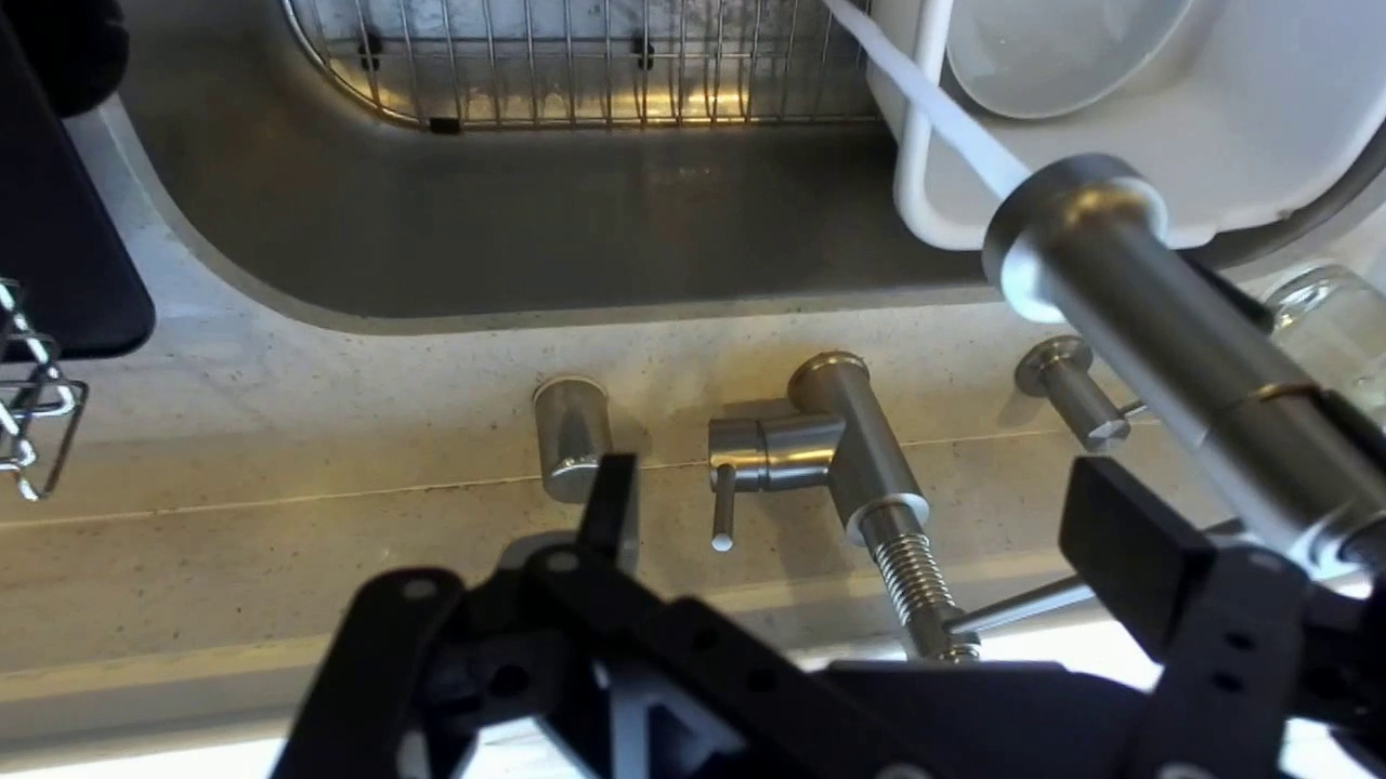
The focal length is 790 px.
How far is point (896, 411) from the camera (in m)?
0.547
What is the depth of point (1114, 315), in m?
0.225
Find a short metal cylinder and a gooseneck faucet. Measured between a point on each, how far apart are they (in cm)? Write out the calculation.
Short metal cylinder: at (570, 396), depth ≈ 46.7 cm
Gooseneck faucet: at (820, 447), depth ≈ 45.4 cm
Gap across the image ≈ 14.8 cm
Depth gap = 46.7 − 45.4 = 1.3 cm
Distance = √(gap across the image² + depth gap²) = √(14.8² + 1.3²) = 14.9 cm
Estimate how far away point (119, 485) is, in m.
0.473
